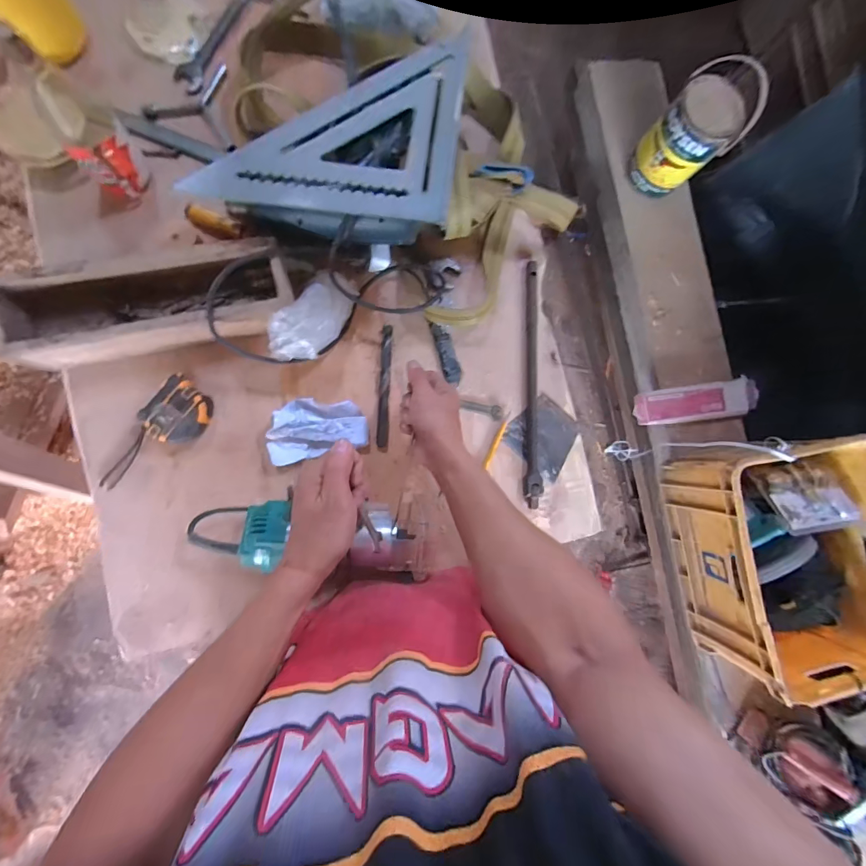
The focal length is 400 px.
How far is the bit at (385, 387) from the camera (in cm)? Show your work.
Edges: (387, 324), (381, 450)
True size parallel to the image plane ≈ 18.0 cm
Size in the image = √((387 − 381)² + (450 − 324)²) = 126 px
Depth = focal length × true size ÷ size in the image = 400 × 18.0 ÷ 126 = 57.1 cm
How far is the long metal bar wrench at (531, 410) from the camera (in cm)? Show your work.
Edges: (532, 260), (532, 509)
True size parallel to the image plane ≈ 37.2 cm
Size in the image = 509 − 260 = 249 px
Depth = focal length × true size ÷ size in the image = 400 × 37.2 ÷ 249 = 59.8 cm
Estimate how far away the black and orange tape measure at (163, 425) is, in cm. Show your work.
Edges: (195, 384), (105, 488)
True size parallel to the image plane ≈ 17.4 cm
Size in the image = √((195 − 105)² + (488 − 384)²) = 138 px
Depth = focal length × true size ÷ size in the image = 400 × 17.4 ÷ 138 = 50.4 cm
